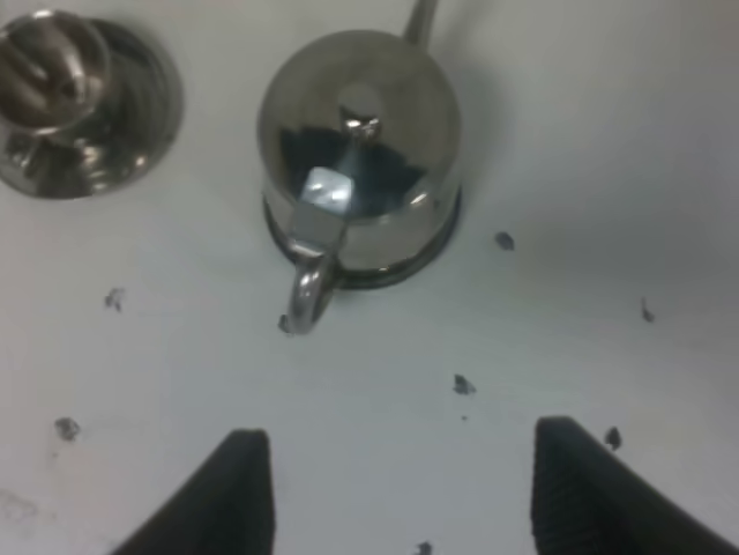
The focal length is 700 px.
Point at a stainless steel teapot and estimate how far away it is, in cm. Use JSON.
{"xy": [360, 121], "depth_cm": 23.9}
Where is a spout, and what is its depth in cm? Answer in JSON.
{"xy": [422, 35], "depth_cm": 35.5}
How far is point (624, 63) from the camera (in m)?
0.35
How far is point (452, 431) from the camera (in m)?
0.32
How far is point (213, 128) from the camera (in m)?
0.34
